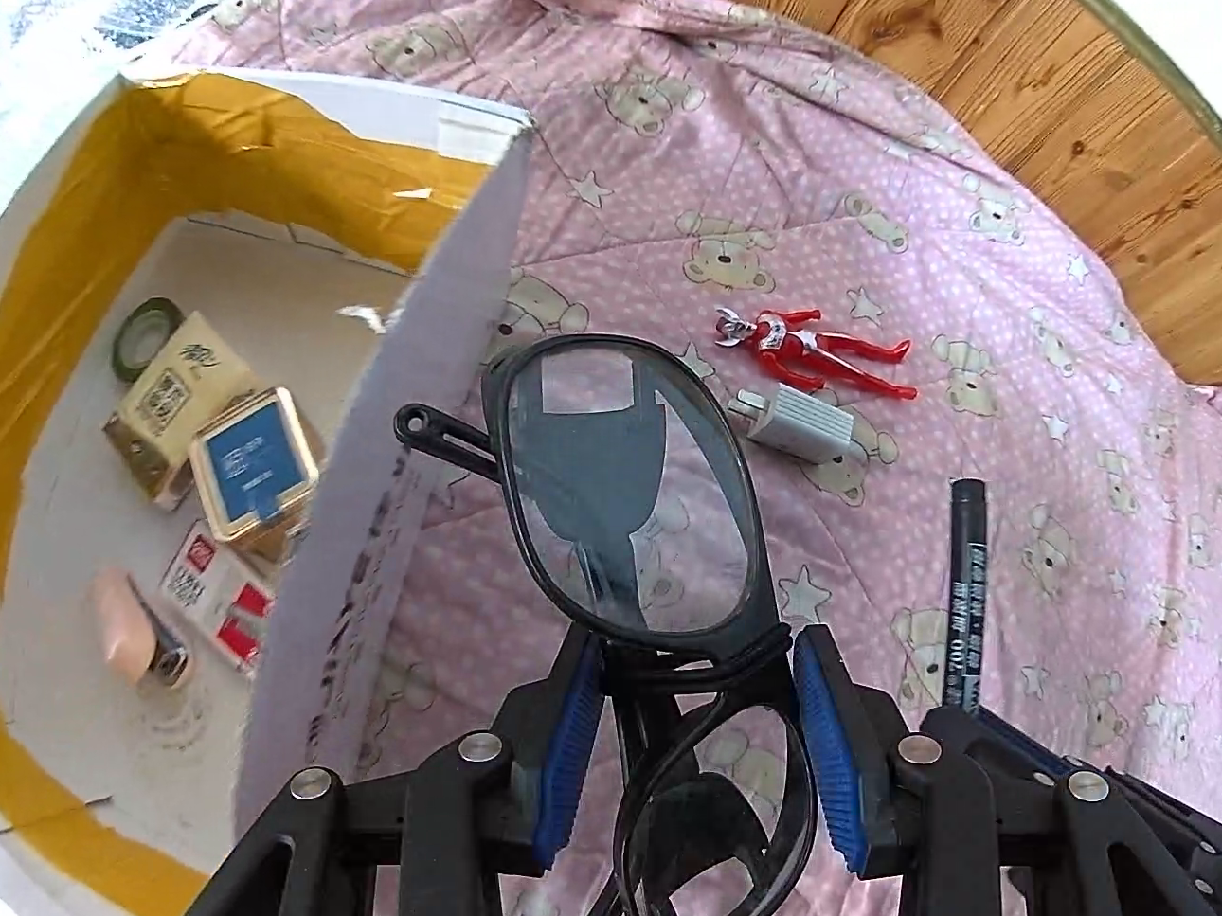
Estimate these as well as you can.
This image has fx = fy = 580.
1. Which way should the camera pan to push the white charger out of the frame as quickly as possible: right or left?
(1) left
(2) right
1
2. If a hook dragged the white charger horizontally until it lined up with the picture's centre, would it move left or right?
(1) left
(2) right
1
3. Bucketing x into two bins where bin 0 is the left half, which does the part of the cardboard box located at (280, 206) fall in, column 1 or column 0?
(1) column 0
(2) column 1
1
